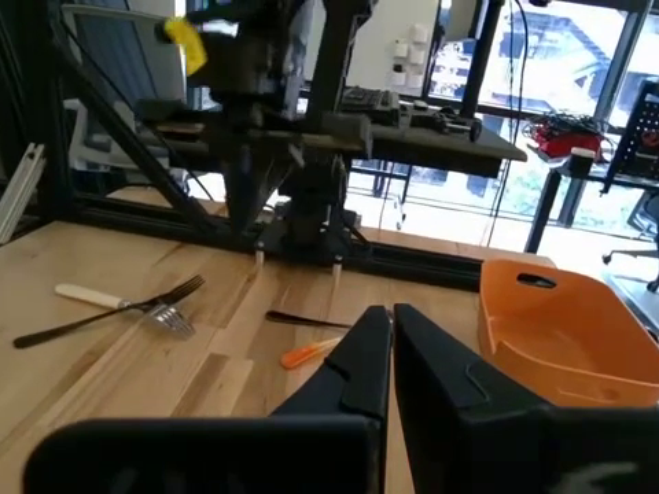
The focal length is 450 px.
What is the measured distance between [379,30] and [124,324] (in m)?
2.75

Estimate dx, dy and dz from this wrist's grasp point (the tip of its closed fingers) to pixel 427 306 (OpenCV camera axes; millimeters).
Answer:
(109, 57, 449)

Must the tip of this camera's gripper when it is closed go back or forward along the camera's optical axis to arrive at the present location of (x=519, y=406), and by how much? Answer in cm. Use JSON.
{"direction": "back", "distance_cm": 5.1}

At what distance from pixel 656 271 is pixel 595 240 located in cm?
56.7

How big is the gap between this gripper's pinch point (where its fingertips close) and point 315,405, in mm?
52

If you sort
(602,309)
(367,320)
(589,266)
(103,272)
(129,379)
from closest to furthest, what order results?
(367,320) < (129,379) < (602,309) < (103,272) < (589,266)

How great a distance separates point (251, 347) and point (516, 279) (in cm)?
31.6

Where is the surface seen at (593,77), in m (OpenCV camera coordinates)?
(1.919, -1.232, 3.120)

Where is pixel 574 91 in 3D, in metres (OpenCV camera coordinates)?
(1.804, -1.147, 3.171)

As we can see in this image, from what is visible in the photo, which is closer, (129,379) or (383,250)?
(129,379)

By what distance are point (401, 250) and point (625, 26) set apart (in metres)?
3.37

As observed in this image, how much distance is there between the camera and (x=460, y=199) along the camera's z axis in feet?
10.96

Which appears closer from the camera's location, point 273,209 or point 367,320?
point 367,320

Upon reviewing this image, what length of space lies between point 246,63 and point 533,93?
3489 mm

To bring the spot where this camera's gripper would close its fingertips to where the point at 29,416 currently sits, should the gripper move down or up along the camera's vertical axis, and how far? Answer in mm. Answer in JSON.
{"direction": "down", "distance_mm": 107}

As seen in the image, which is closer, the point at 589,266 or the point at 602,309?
the point at 602,309

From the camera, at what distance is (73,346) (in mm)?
412

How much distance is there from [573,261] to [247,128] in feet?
10.12

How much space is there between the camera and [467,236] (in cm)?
299.7

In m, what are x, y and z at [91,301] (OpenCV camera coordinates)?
(-0.250, 0.057, 0.476)

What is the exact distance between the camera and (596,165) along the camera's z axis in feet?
6.73

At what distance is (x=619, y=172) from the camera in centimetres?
190.4

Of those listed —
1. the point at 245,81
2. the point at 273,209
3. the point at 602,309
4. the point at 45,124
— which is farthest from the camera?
the point at 273,209

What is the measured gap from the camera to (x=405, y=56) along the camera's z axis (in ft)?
9.22

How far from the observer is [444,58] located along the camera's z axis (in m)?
2.94

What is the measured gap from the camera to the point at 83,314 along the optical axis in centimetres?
45.6

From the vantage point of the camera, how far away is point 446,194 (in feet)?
10.98
